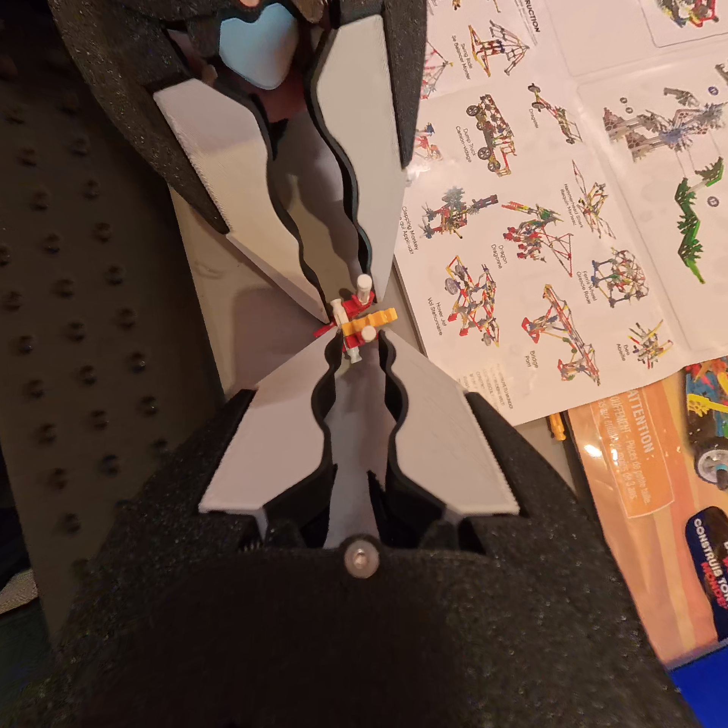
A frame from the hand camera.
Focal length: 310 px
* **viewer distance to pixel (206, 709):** 37mm.
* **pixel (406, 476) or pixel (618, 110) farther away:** Pixel (618, 110).
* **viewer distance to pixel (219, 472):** 70mm.
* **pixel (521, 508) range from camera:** 64mm.
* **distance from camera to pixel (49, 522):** 141mm.
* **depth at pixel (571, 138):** 180mm.
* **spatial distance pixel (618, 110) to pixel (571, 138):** 44mm.
